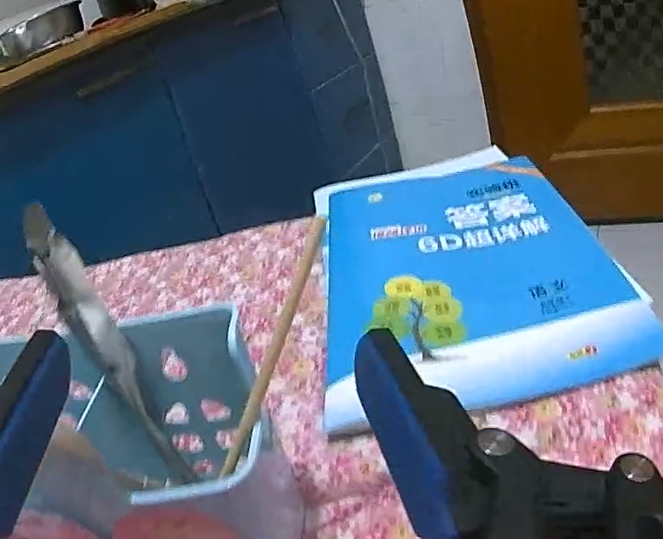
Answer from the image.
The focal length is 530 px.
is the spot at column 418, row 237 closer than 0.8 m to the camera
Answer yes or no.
yes
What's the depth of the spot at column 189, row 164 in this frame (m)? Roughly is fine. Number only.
0.89
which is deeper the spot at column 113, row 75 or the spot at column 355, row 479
spot at column 113, row 75
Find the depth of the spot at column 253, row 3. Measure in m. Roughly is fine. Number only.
0.97
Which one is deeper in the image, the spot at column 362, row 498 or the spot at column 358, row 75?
spot at column 358, row 75
